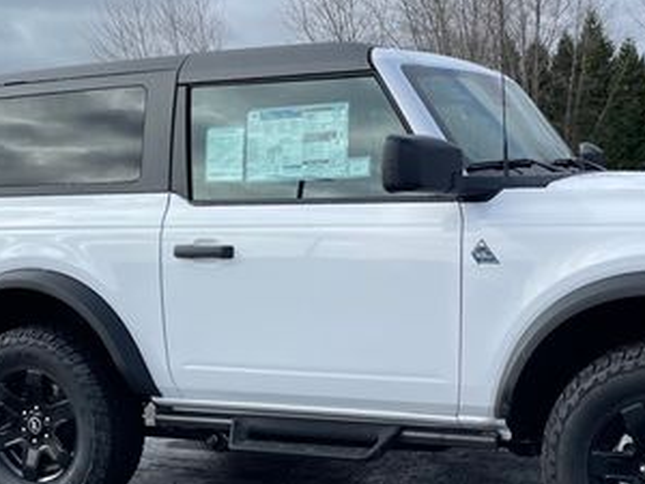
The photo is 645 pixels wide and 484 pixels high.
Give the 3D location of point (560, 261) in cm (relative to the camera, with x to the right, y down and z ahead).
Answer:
(83, 7, 366)

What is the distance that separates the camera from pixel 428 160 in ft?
11.5

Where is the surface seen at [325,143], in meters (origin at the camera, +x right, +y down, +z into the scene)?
(0.02, -0.39, 4.21)

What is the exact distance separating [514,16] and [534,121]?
57.7 ft

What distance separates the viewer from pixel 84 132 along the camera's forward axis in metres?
4.81

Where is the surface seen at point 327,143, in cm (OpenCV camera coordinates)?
(2, -39, 420)

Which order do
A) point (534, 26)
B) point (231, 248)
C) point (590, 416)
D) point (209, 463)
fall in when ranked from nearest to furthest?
point (590, 416) < point (231, 248) < point (209, 463) < point (534, 26)

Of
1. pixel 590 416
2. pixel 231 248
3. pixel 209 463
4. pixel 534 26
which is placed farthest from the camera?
pixel 534 26

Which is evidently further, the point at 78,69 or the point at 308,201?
the point at 78,69

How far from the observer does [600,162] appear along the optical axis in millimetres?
5341

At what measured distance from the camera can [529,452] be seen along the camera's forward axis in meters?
4.09

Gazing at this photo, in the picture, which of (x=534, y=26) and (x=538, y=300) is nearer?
(x=538, y=300)

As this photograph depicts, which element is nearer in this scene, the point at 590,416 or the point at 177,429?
the point at 590,416

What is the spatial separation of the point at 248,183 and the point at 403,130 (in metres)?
0.72

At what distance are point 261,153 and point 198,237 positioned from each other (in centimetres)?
42

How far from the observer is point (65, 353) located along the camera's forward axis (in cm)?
472

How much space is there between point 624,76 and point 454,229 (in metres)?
28.9

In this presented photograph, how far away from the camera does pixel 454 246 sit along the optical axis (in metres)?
3.83

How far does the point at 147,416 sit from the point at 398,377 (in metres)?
1.35

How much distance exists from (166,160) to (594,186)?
180 centimetres

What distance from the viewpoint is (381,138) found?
4083mm

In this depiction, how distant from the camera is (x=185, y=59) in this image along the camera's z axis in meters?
4.62

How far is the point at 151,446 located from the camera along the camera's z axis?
6090mm
